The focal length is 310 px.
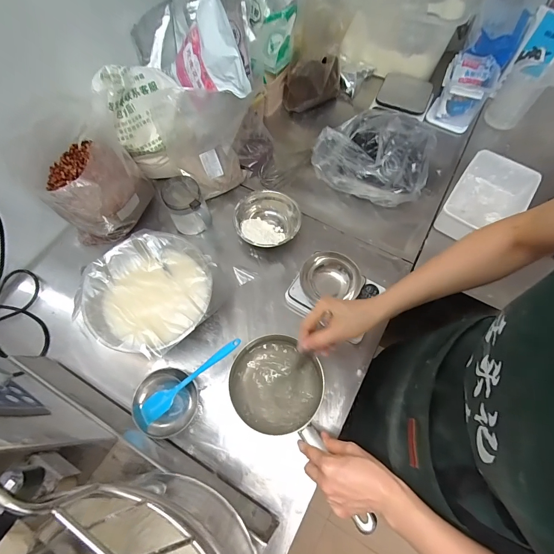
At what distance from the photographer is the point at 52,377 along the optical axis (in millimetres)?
530

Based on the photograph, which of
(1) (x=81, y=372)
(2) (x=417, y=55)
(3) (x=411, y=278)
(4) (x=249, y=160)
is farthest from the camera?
(2) (x=417, y=55)

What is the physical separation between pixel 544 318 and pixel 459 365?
19.5 centimetres

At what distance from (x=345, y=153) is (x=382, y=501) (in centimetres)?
62.8

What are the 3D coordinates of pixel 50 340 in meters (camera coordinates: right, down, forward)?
(-0.456, 0.129, 0.628)

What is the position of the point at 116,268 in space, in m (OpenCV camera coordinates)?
(-0.312, -0.016, 0.609)

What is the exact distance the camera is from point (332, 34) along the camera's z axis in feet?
2.411

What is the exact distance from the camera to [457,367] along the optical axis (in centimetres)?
43.9

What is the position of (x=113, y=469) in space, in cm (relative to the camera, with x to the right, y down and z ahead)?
(-23.6, 27.7, 44.9)

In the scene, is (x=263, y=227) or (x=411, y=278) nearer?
(x=411, y=278)

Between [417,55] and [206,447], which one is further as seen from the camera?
[417,55]

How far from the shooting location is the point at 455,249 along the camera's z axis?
430 mm

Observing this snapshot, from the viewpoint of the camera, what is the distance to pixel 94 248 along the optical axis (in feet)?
2.336

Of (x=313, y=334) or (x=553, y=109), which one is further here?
(x=553, y=109)

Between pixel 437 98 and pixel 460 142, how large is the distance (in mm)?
139

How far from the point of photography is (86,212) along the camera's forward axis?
21.79 inches

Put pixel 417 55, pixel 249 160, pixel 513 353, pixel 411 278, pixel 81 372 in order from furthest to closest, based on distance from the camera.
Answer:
pixel 417 55 > pixel 249 160 > pixel 81 372 > pixel 411 278 > pixel 513 353

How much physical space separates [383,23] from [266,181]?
0.519 meters

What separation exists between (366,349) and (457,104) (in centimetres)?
71.1

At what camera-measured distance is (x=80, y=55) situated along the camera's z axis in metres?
0.956

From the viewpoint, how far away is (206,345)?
2.070ft

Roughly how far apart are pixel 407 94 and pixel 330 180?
1.286ft

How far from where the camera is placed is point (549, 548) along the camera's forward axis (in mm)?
218
